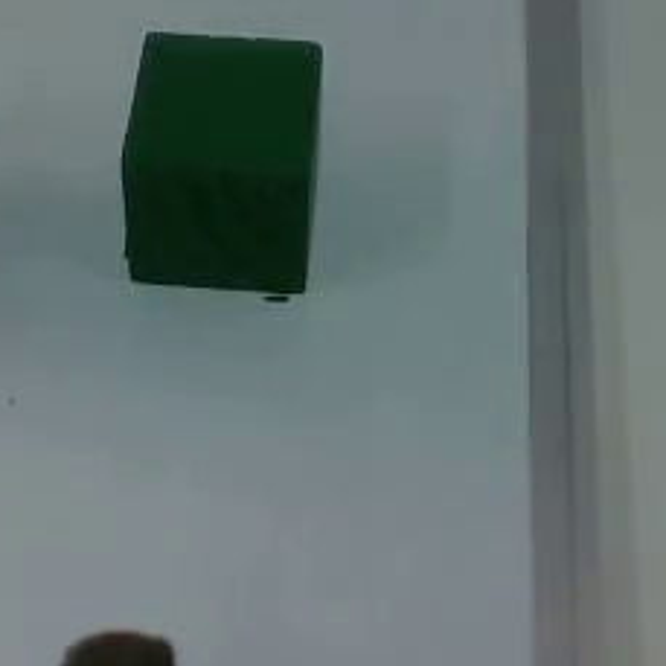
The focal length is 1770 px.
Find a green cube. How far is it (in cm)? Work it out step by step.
Position in the image: (219, 146)
Endpoints: (211, 286), (227, 39)
Apparent size = √((227 − 211)² + (286 − 39)²) = 248 px
True size ≈ 6.7 cm
Depth = focal length × true size / apparent size = 1770 × 6.7 / 248 = 47.8 cm
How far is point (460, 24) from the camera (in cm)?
55.6
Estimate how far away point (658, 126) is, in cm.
52.6
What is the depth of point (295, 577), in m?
0.426
